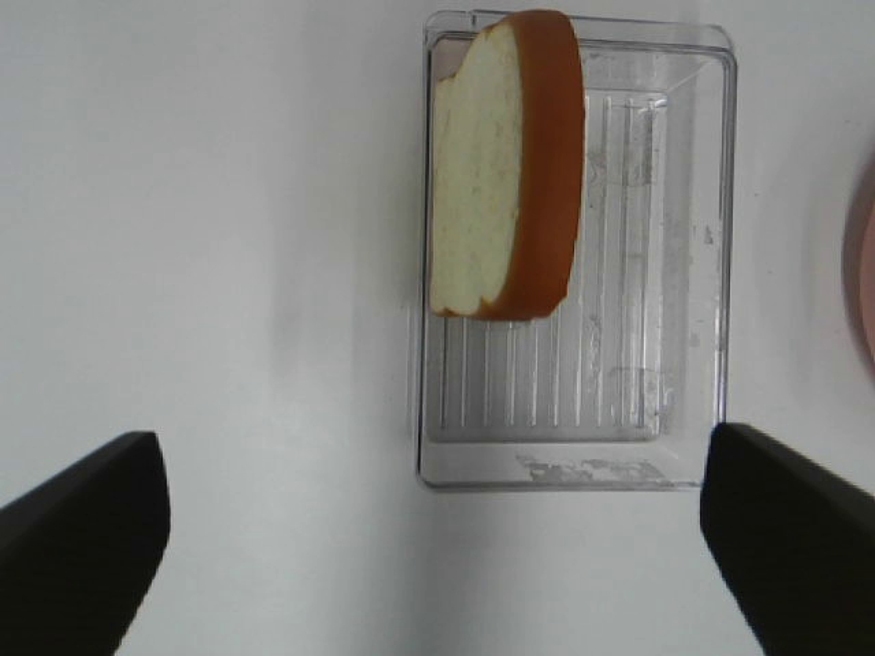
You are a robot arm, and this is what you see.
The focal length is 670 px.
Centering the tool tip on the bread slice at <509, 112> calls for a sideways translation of 0.9 in to the right.
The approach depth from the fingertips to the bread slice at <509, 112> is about 4.2 in.
